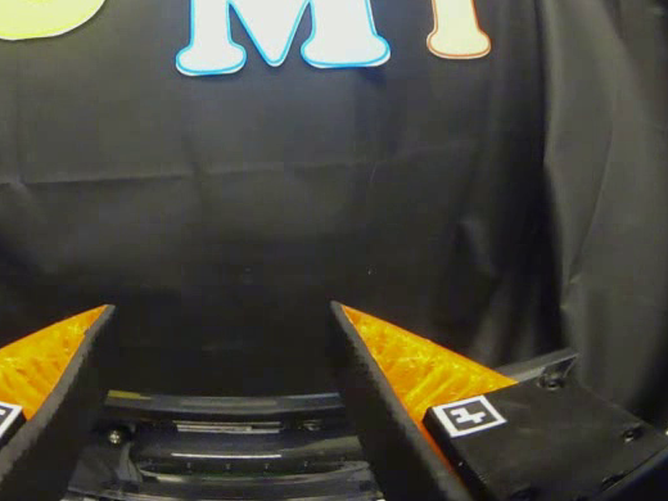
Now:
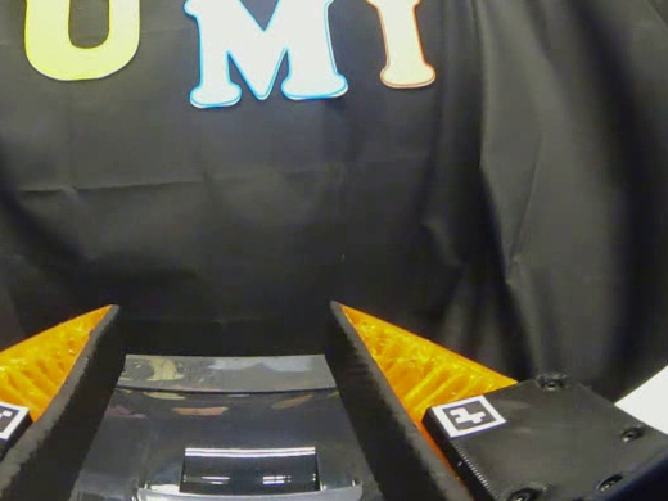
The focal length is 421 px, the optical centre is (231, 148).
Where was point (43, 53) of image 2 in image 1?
out of view
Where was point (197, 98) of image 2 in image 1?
[185, 62]
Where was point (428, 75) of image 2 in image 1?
[483, 45]
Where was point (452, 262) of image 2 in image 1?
[491, 275]
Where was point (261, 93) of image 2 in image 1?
[273, 57]
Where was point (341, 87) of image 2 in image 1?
[381, 54]
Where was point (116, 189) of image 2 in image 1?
[76, 184]
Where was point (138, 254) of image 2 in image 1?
[105, 269]
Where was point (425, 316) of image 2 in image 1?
[447, 328]
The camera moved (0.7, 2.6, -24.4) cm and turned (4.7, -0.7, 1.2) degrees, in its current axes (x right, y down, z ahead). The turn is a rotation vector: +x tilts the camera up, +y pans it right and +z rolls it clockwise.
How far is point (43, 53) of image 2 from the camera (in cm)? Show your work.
Match in image 1: out of view, so can't triangulate
Estimated depth ≈ 89.6 cm
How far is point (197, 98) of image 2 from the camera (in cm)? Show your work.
Match in image 1: (185, 62)
Lens distortion: too large to triangulate
Estimated depth ≈ 92.5 cm
